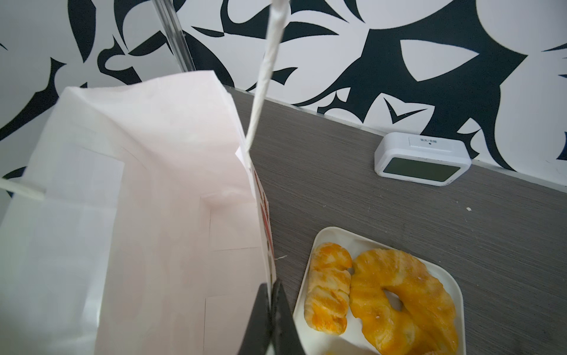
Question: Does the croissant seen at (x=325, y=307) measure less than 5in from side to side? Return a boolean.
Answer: true

